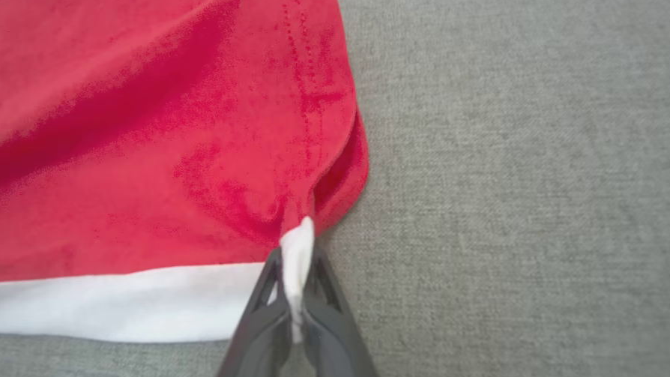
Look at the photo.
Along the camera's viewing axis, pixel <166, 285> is 9.9 centimeters out.
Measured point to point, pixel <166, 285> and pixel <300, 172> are 5.0 centimeters apart.
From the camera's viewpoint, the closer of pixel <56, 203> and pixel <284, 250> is pixel <284, 250>.
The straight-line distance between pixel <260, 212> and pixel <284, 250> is 2.0 centimeters.
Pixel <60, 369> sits 9.4 centimeters from the camera.
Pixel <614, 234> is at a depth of 9.5 centimeters.
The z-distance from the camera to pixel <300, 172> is 11.1 centimeters.
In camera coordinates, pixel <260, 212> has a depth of 10.5 centimeters.
